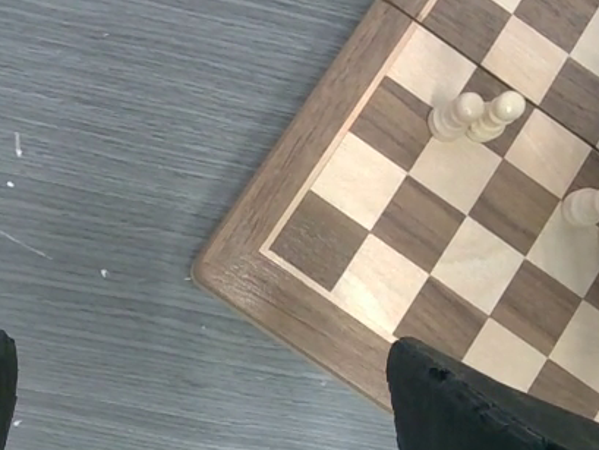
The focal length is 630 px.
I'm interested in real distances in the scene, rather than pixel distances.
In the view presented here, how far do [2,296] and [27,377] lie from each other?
0.04 metres

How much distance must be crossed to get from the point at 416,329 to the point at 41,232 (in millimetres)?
164

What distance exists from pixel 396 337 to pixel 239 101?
0.12 meters

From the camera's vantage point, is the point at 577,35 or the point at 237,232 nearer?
the point at 237,232

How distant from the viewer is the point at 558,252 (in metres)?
0.28

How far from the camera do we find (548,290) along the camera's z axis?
28.1 cm

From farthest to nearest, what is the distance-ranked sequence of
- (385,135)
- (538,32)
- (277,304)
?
(538,32), (385,135), (277,304)

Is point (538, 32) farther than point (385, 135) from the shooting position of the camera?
Yes

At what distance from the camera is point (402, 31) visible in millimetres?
284

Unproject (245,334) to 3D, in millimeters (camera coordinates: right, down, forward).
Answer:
(-24, 48, 275)

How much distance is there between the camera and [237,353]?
0.895 ft

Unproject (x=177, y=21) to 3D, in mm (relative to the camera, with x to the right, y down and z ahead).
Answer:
(-56, -92, 289)

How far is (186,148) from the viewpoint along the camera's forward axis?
281mm

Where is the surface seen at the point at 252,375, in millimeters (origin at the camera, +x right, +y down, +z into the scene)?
(-21, 66, 273)

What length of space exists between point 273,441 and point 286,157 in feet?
0.40

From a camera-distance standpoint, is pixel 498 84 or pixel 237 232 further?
pixel 498 84

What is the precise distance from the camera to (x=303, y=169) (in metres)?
0.27

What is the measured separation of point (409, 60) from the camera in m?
0.28

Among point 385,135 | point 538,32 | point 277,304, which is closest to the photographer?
point 277,304

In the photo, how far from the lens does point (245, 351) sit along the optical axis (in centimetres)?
27.4

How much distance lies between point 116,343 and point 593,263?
0.678 ft

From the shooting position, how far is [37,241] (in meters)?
0.26

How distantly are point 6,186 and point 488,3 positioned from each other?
0.22 meters
